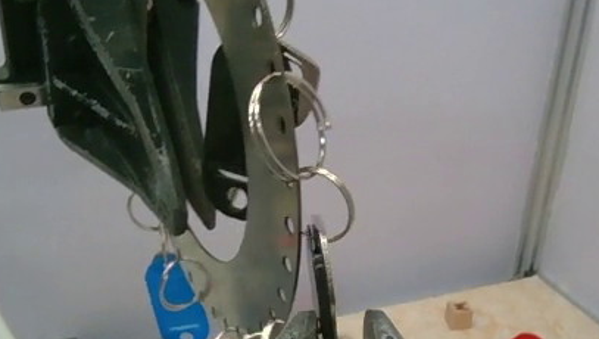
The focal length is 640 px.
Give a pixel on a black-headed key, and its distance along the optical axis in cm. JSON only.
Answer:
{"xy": [325, 308], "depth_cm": 14.3}

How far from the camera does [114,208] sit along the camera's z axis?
2.619ft

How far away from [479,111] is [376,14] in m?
0.226

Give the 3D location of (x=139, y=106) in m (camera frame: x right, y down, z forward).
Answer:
(-0.052, -0.020, 0.217)

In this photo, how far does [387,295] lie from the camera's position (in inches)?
39.34

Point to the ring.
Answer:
(262, 103)

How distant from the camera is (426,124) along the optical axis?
90.9cm

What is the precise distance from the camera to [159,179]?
21.9 cm

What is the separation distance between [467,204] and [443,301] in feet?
0.521

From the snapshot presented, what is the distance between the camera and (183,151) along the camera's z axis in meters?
0.217

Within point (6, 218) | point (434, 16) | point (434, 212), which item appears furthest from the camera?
point (434, 212)

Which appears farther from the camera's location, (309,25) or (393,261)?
(393,261)

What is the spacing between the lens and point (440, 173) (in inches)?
37.35

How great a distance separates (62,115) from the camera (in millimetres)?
251

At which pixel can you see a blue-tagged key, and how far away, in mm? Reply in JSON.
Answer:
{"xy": [175, 301], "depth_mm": 274}

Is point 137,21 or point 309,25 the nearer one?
point 137,21

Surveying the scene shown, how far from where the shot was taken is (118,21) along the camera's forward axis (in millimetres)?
213

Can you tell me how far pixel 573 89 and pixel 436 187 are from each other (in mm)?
255

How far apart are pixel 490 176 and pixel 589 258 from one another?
0.200 m

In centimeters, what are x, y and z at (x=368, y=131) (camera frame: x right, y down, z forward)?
(9.6, -5.0, 88.0)
